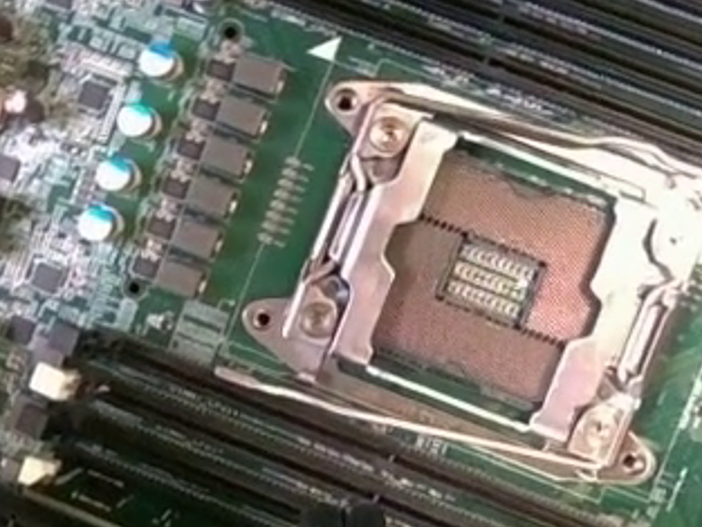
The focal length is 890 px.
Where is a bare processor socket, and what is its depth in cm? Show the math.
Position in the image: (481, 274)
Edge pixels: (317, 236), (664, 326)
Apparent span = √((664 − 317)² + (326 − 236)²) = 358 px
Actual span ≈ 8.2 cm
Depth = focal length × actual span / apparent span = 890 × 8.2 / 358 = 20.4 cm
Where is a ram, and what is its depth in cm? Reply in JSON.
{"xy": [155, 505], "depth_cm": 20.2}
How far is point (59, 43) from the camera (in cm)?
21.7
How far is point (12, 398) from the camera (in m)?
0.22
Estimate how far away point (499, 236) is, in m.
0.21
